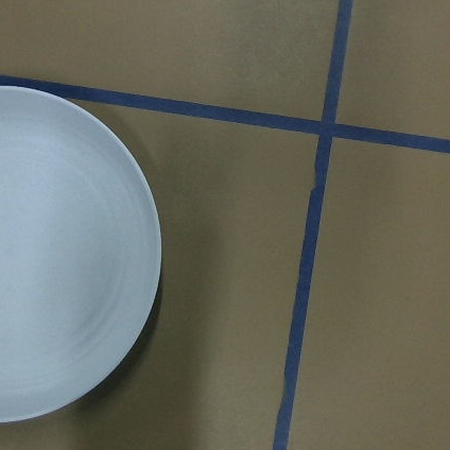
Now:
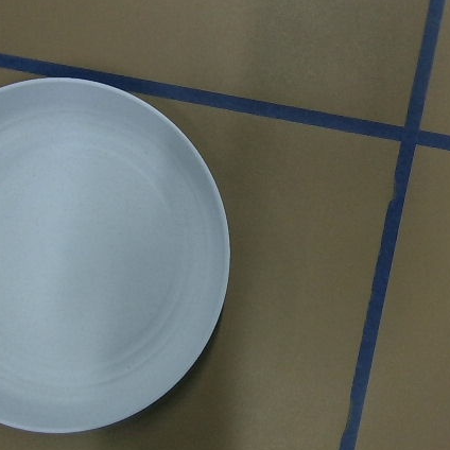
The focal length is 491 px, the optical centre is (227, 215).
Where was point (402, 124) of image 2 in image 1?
[319, 119]
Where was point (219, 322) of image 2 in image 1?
[159, 310]
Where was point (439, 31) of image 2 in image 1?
[349, 33]
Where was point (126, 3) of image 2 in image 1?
[60, 16]
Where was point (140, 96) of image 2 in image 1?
[75, 101]
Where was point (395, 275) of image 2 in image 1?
[319, 257]
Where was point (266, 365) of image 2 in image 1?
[205, 348]
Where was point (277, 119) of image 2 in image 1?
[205, 118]
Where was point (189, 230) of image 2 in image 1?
[126, 225]
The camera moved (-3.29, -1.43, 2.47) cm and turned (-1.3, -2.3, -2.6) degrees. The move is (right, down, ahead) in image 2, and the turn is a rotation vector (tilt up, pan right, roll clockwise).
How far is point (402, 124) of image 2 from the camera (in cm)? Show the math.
In image 1: (319, 119)
Lens distortion: small
Corrected for the turn = (319, 119) rotated by (1.3, 2.3, 2.6) degrees = (345, 111)
Shift in x = 345 − 402 = -57 px
Pixels from centre = 345 − 227 = 118 px
Depth = (focal length × move right − pixels from centre × move ahead) / shift = (491 × (-3.29) − 118 × 2.47) / (-57) = (-1615.39 − 291.46) / (-57) = -1906.85 / (-57) = 33.5 cm
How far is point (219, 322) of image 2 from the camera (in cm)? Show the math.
In image 1: (159, 310)
Lens distortion: small
Corrected for the turn = (159, 310) rotated by (1.3, 2.3, 2.6) degrees = (175, 295)
Shift in x = 175 − 219 = -44 px
Pixels from centre = 175 − 227 = -52 px
Depth = (focal length × move right − pixels from centre × move ahead) / shift = (491 × (-3.29) − (-52) × 2.47) / (-44) = (-1615.39 − (-128.44)) / (-44) = -1486.95 / (-44) = 33.8 cm
